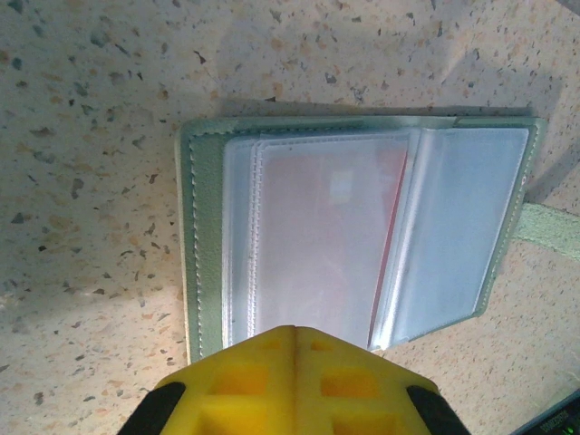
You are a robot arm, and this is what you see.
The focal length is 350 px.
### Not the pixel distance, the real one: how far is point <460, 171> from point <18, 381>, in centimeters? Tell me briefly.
Straight-line distance, point <460, 171> to point <18, 381>: 15.7 cm.

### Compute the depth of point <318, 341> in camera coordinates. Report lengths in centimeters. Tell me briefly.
Relative to the camera, point <318, 341> sits at a depth of 8.1 cm.

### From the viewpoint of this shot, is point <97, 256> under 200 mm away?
Yes.

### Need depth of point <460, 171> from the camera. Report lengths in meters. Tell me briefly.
In this image, the depth of point <460, 171> is roughly 0.135 m.

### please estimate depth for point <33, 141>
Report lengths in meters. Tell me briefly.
In camera coordinates, point <33, 141> has a depth of 0.076 m.

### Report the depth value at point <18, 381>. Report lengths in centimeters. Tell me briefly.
The distance from the camera to point <18, 381> is 9.3 cm.

